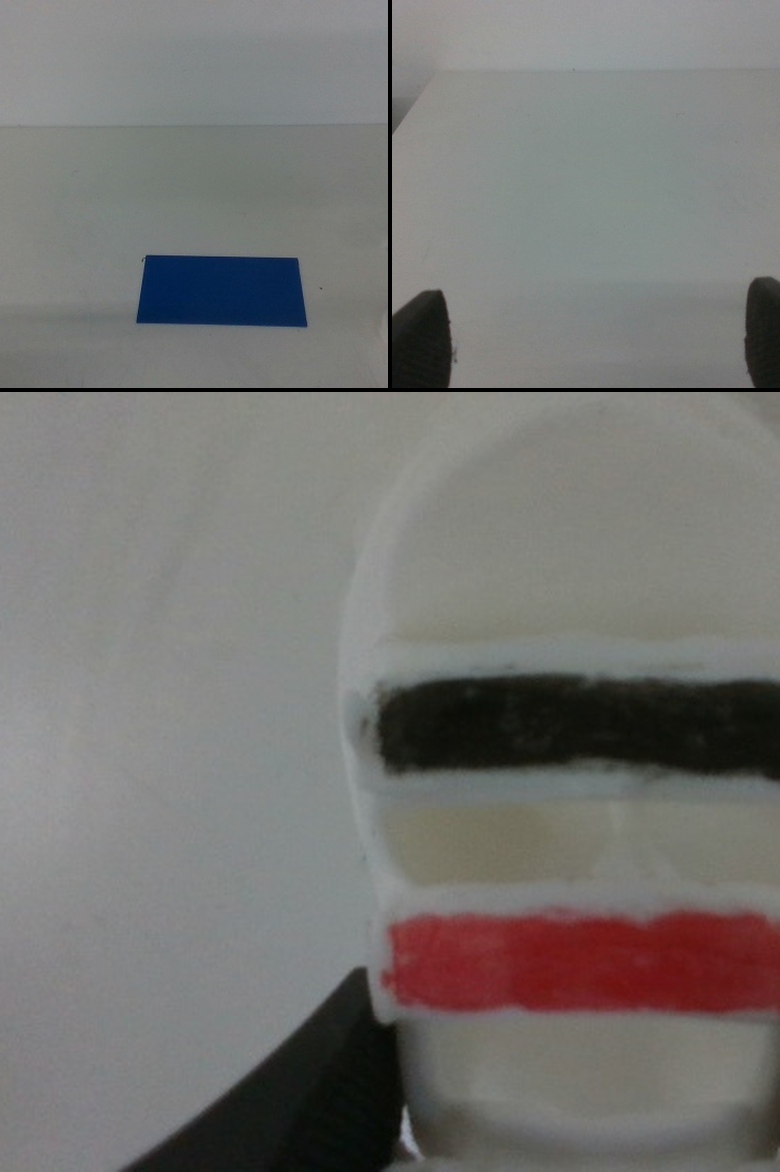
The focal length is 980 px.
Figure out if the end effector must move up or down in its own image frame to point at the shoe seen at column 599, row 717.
up
